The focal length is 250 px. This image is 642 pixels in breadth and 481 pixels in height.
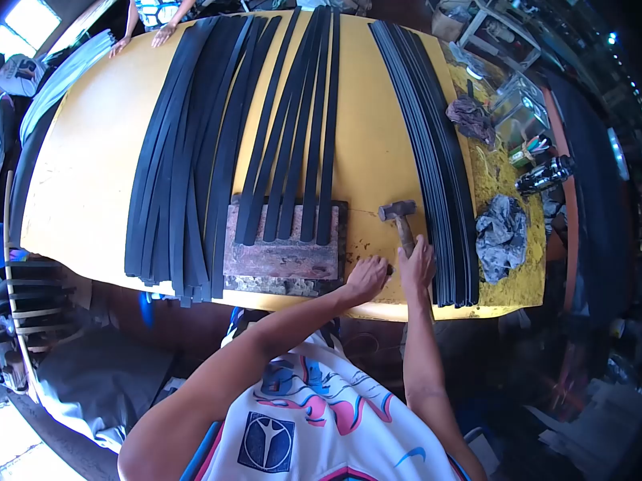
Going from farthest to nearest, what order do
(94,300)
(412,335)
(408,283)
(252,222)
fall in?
(94,300), (252,222), (408,283), (412,335)

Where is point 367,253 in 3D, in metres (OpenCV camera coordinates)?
(0.120, 0.033, 0.623)

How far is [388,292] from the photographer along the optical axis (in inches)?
23.99

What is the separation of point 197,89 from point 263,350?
776mm

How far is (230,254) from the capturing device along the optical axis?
0.57 m

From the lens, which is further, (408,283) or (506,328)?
(506,328)

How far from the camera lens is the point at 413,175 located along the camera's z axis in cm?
66.2

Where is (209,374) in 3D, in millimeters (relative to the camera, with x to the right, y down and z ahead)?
(-133, 161, 243)

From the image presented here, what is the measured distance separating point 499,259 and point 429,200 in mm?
290

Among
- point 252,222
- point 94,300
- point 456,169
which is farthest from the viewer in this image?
point 94,300

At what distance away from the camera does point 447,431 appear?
0.772 ft

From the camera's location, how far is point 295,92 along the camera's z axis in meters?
0.67

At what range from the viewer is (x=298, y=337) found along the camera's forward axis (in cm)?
41.2

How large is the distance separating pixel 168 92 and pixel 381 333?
5.232 feet

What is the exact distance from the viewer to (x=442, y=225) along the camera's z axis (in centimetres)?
62.7

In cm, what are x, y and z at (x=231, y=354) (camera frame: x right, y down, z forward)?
(-11.6, 15.0, 28.5)

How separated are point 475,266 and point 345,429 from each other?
594 millimetres

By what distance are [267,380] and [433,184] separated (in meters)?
0.64

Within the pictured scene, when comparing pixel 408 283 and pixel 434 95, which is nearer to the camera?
pixel 408 283

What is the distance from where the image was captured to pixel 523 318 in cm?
122.9

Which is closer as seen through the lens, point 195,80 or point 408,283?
point 408,283

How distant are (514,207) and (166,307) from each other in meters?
1.81

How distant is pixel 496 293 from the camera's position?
634 mm
